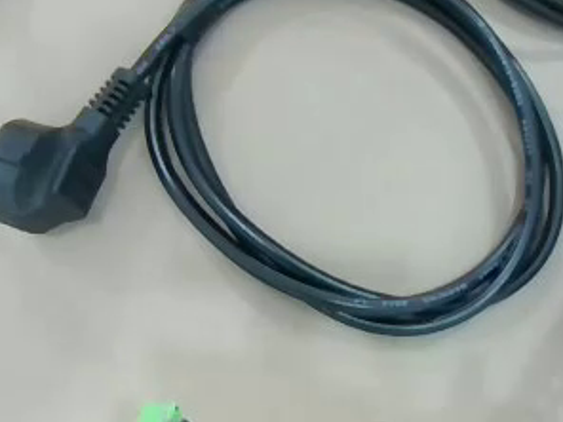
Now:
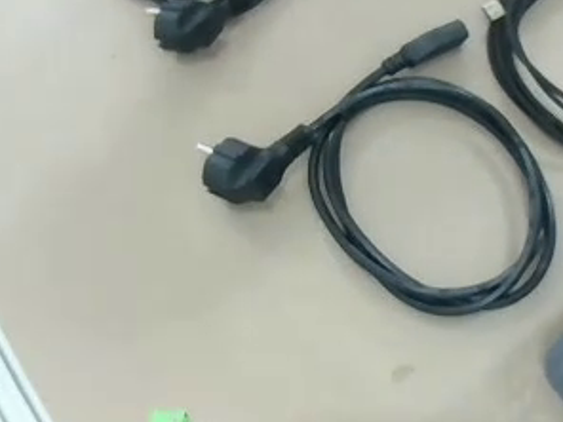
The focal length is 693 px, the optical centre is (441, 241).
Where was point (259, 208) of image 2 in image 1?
[79, 226]
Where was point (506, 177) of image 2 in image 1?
[470, 88]
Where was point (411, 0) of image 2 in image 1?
out of view
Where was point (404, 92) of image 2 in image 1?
out of view
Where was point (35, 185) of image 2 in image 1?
out of view
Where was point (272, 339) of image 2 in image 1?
out of view
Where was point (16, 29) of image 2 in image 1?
out of view
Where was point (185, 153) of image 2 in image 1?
out of view
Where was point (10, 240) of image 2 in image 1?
out of view
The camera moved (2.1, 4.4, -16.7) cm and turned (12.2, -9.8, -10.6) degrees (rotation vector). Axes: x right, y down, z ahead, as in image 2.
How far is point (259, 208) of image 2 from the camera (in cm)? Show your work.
Same point in image 1: (79, 226)
Lens distortion: too large to triangulate
Depth by eye ≈ 41.3 cm
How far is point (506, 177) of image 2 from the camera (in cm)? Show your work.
Same point in image 1: (470, 88)
Lens distortion: small
With the camera's turn undone = (470, 88) rotated by (-12.2, 9.8, 10.6) degrees = (603, 255)
Shift in x = 603 - 506 = 97 px
Pixels from centre = 603 - 441 = 162 px
Depth = (focal length × move right - pixels from centre × move ahead) / shift = (693 × 2.1 - 162 × (-16.7)) / 97 = (1455.3 - (-2705.4)) / 97 = 4160.7 / 97 = 42.9 cm
